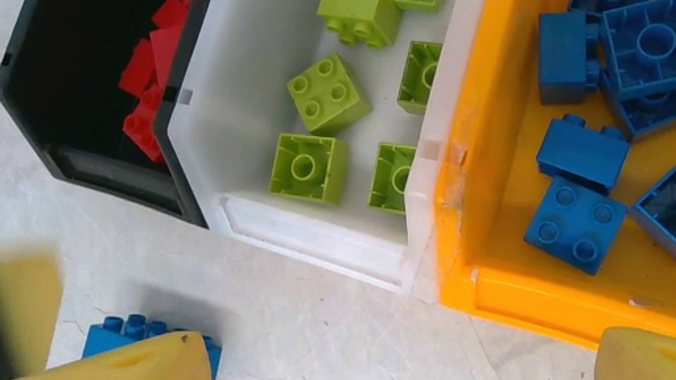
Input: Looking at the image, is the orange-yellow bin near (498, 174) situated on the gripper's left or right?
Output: Right
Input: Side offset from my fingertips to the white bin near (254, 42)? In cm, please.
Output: 6.8 cm to the left
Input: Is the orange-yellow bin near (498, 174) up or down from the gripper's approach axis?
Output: Down
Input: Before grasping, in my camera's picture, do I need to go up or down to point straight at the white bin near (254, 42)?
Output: Up
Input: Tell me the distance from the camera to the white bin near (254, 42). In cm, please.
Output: Approx. 24.5 cm
